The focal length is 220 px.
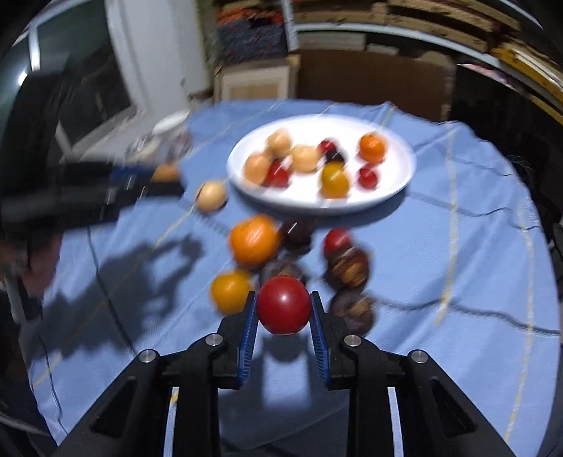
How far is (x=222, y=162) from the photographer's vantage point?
363 millimetres

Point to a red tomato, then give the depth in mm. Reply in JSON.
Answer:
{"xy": [283, 305], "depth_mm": 103}

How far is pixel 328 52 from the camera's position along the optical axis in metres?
0.944

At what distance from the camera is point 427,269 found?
18.4 cm

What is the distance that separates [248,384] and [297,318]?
3.53 inches

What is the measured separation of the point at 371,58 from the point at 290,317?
50.85 inches

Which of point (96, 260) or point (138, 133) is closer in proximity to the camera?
point (96, 260)

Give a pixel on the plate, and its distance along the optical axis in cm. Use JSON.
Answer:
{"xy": [392, 193], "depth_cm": 21.1}

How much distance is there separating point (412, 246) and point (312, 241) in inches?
4.26

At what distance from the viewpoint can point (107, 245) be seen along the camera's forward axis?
0.266 m

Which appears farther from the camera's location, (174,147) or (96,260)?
(174,147)

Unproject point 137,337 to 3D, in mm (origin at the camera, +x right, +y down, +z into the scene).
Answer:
(-144, 106, 169)

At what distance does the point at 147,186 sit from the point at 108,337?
178mm

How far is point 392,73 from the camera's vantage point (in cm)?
84.9

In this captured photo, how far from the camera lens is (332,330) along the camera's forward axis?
85 mm

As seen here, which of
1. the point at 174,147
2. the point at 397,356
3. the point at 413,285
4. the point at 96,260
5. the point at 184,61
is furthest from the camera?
the point at 184,61

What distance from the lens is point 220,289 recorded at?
16.5 centimetres

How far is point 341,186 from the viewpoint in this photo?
0.232 metres

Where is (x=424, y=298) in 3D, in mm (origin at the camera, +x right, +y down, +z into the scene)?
(126, 60, 160)
